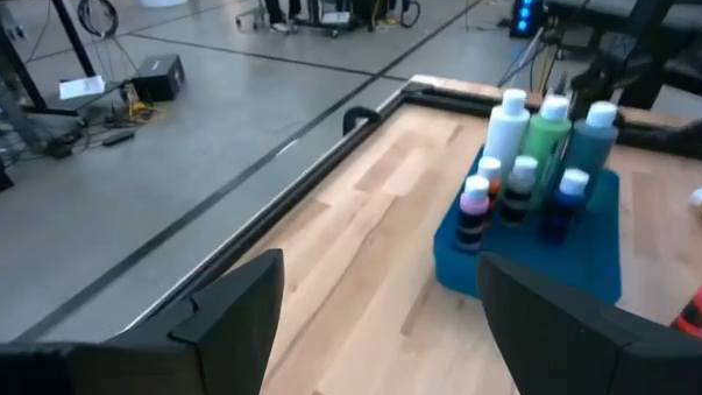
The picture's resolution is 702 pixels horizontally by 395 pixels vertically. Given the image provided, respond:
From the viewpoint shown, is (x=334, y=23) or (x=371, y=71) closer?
(x=371, y=71)

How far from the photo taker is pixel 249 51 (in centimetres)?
396.6

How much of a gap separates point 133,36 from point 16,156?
276.2cm

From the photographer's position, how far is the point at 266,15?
4.91m

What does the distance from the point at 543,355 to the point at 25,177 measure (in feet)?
9.93

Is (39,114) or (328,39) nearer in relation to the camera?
(39,114)

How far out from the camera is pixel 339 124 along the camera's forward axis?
2654 millimetres

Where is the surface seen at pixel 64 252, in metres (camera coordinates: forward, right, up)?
(1.764, -1.368, -0.261)

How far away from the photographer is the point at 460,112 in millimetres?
809

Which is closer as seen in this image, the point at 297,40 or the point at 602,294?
the point at 602,294

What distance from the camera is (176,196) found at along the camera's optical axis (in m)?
2.08

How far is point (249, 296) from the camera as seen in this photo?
8.0 centimetres

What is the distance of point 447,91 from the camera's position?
86.5 centimetres

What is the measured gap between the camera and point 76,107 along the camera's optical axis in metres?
2.81

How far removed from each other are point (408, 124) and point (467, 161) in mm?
171

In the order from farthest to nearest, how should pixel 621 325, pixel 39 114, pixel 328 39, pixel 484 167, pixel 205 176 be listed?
pixel 328 39, pixel 39 114, pixel 205 176, pixel 484 167, pixel 621 325

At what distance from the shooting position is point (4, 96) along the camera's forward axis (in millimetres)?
2307

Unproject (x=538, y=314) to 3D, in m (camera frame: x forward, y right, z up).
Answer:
(0.078, 0.039, -0.024)

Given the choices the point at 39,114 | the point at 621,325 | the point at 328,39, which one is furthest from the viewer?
the point at 328,39

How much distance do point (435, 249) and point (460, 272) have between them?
3.6cm

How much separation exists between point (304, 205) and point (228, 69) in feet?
11.29

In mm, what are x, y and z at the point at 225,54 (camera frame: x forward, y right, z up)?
(3934, -1320, 1503)

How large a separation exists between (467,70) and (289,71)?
5.269ft
